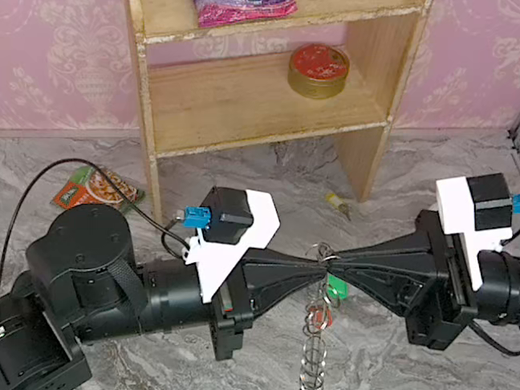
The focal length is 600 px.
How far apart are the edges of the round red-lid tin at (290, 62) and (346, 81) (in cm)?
9.8
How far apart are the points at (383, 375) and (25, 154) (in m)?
0.789
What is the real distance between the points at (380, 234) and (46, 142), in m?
0.685
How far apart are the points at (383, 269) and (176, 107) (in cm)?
57.4
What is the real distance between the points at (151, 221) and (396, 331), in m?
0.663
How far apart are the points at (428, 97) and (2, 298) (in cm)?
100.1
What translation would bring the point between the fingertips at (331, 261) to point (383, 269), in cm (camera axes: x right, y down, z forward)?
3.8, 0.4, -1.7
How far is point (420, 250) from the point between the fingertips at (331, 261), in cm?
7.1
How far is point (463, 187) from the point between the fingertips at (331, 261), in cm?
12.1
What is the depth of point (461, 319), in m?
0.450
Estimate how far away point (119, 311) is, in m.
0.453
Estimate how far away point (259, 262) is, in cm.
47.5
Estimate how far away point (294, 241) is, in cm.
106.1
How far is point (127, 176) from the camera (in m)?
1.164
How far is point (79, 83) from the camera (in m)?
1.190
